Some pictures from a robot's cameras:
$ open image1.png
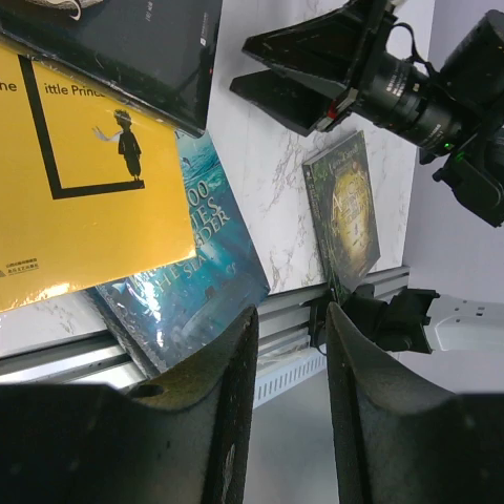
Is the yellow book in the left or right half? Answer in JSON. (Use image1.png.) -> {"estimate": "left"}
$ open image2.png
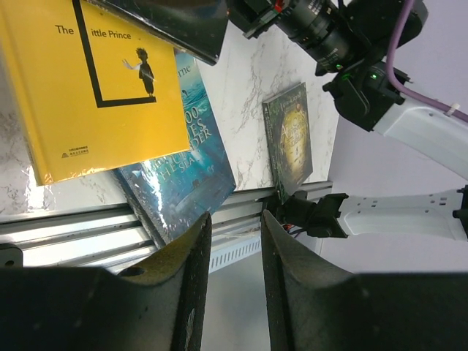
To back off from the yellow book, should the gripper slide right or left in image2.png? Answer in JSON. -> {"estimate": "right"}
